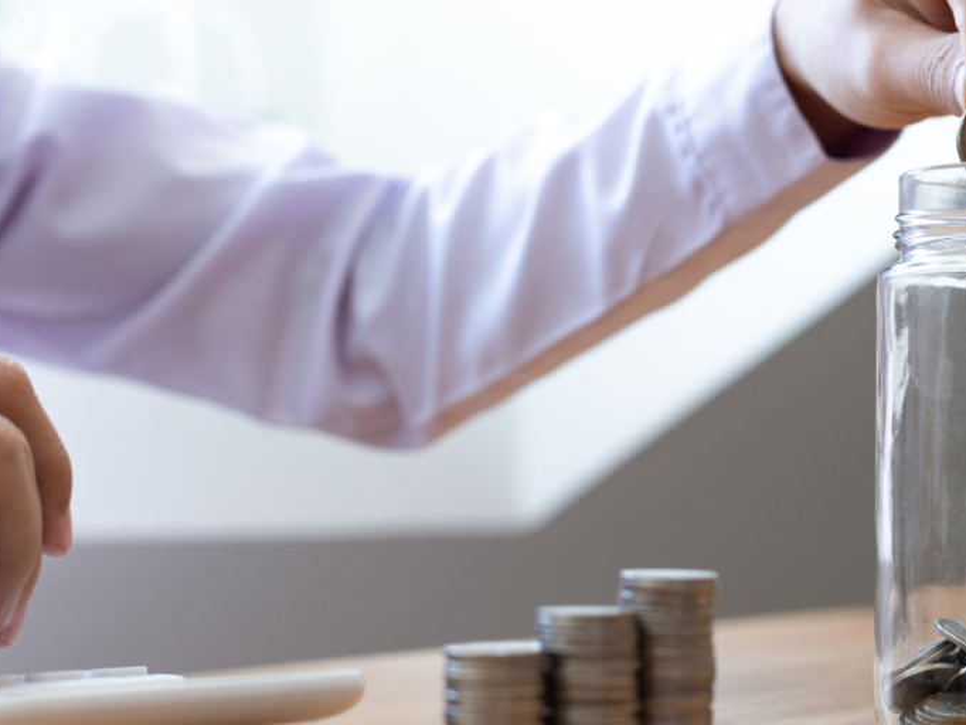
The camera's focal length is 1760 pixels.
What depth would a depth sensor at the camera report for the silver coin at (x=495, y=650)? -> 456 millimeters or so.
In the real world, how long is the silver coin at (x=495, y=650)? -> Approximately 25 millimeters.
